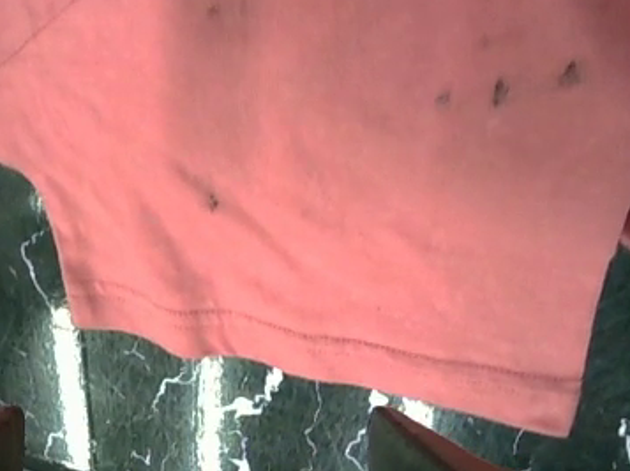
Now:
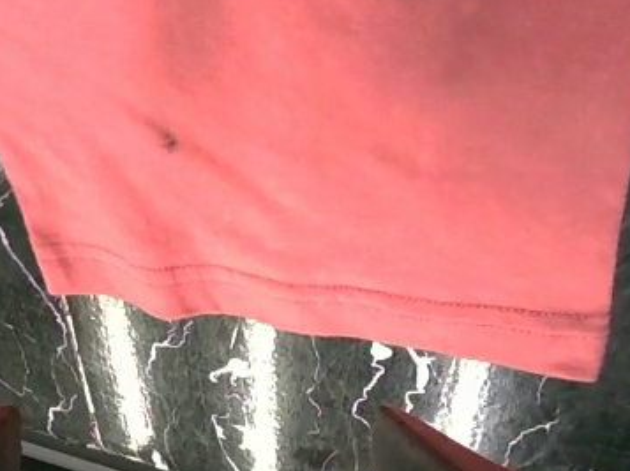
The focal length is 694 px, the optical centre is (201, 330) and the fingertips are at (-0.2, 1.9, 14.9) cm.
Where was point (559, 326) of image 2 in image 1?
[538, 387]
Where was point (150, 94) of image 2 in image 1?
[203, 161]
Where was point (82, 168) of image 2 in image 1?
[123, 217]
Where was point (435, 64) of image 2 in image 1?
[458, 163]
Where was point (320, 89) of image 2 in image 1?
[355, 172]
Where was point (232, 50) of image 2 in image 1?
[283, 133]
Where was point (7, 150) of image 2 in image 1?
[53, 194]
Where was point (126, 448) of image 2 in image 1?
out of view
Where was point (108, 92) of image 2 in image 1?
[163, 155]
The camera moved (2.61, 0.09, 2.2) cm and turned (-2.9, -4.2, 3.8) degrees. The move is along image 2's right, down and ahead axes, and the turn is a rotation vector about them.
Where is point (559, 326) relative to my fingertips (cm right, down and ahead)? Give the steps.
Same point in image 1: (538, 387)
Lens distortion: small
Corrected for the turn = (538, 387) rotated by (2.9, 4.2, -3.8) degrees = (605, 328)
Parallax in x = 605 - 559 = 46 px
Pixels from centre = 605 - 201 = 404 px
Depth = (focal length * move right - pixels from centre * move ahead) / parallax = (694 * 2.61 - 404 * 2.2) / 46 = (1811.34 - 888.8) / 46 = 922.54 / 46 = 20.1 cm
Right of the camera = (x - centre x) * depth / focal length = (559 - 201) * 20.1 / 694 = 10.4 cm
Down from the camera = (y - centre y) * depth / focal length = (326 - 330) * 20.1 / 694 = -0.1 cm
From the fingertips = (right, down, depth) - fingertips = (10.4, -0.1, 20.1) - (-0.2, 1.9, 14.9) = (10.6, -2.0, 5.2) cm
Between the fingers? no
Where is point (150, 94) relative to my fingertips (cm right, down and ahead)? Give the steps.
Same point in image 1: (203, 161)
Lens distortion: small
Corrected for the turn = (203, 161) rotated by (2.9, 4.2, -3.8) degrees = (242, 121)
Parallax in x = 242 - 150 = 92 px
Pixels from centre = 242 - 201 = 41 px
Depth = (focal length * move right - pixels from centre * move ahead) / parallax = (694 * 2.61 - 41 * 2.2) / 92 = (1811.34 - 90.2) / 92 = 1721.14 / 92 = 18.7 cm
Right of the camera = (x - centre x) * depth / focal length = (150 - 201) * 18.7 / 694 = -1.4 cm
Down from the camera = (y - centre y) * depth / focal length = (94 - 330) * 18.7 / 694 = -6.4 cm
From the fingertips = (right, down, depth) - fingertips = (-1.4, -6.4, 18.7) - (-0.2, 1.9, 14.9) = (-1.2, -8.3, 3.8) cm
Between the fingers? no
